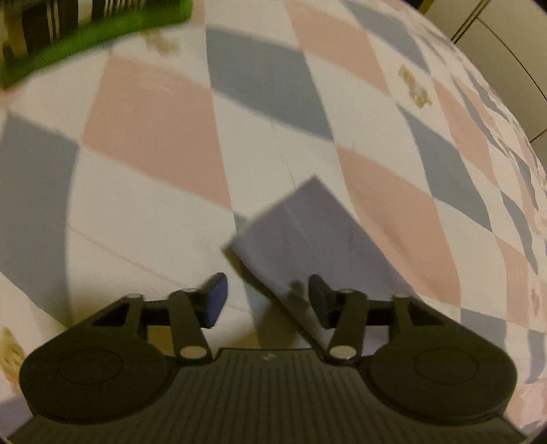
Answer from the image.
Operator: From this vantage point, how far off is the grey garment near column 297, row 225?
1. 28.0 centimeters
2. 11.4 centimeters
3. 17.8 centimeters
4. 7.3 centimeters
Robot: 3
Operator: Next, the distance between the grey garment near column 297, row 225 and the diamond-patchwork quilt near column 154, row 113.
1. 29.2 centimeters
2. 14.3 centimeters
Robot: 2
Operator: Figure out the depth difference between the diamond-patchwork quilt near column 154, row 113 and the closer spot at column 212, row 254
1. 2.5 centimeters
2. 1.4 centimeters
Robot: 1
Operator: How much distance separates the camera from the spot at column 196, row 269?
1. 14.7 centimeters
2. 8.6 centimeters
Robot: 1
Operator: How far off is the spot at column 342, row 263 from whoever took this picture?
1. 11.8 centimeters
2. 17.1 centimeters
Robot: 2
